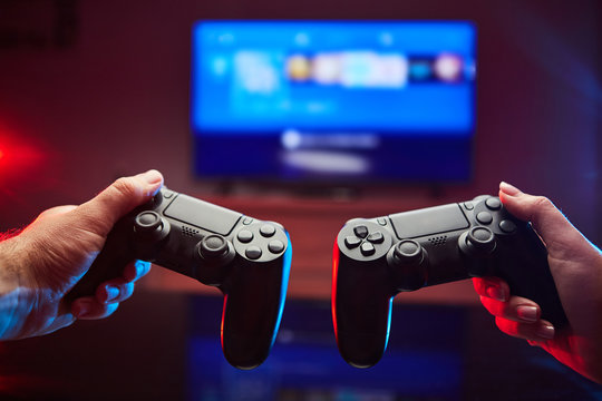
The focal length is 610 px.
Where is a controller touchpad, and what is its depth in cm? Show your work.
Position in the image: (428, 221)
Opposite edges: (392, 225), (465, 216)
Apparent size = sqrt((465 - 392)^2 + (225 - 216)^2) = 74 px
Real size ≈ 5.4 cm
Depth = focal length * real size / apparent size = 610 * 5.4 / 74 = 44.5 cm
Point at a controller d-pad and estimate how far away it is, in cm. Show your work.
Position in the image: (363, 240)
Opposite edges: (337, 238), (391, 241)
Apparent size = sqrt((391 - 337)^2 + (241 - 238)^2) = 54 px
Real size ≈ 3.9 cm
Depth = focal length * real size / apparent size = 610 * 3.9 / 54 = 44.1 cm
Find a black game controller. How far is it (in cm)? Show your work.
Position in the image: (430, 264)
Opposite edges: (332, 291), (540, 240)
Apparent size = sqrt((540 - 332)^2 + (291 - 240)^2) = 214 px
Real size ≈ 15.4 cm
Depth = focal length * real size / apparent size = 610 * 15.4 / 214 = 43.9 cm
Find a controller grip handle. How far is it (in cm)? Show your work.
Position in the image: (360, 310)
Opposite edges: (356, 261), (366, 367)
Apparent size = sqrt((366 - 356)^2 + (367 - 261)^2) = 106 px
Real size ≈ 7.5 cm
Depth = focal length * real size / apparent size = 610 * 7.5 / 106 = 43.2 cm
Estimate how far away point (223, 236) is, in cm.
44.8
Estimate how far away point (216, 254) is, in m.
0.429
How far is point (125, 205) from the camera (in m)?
0.461
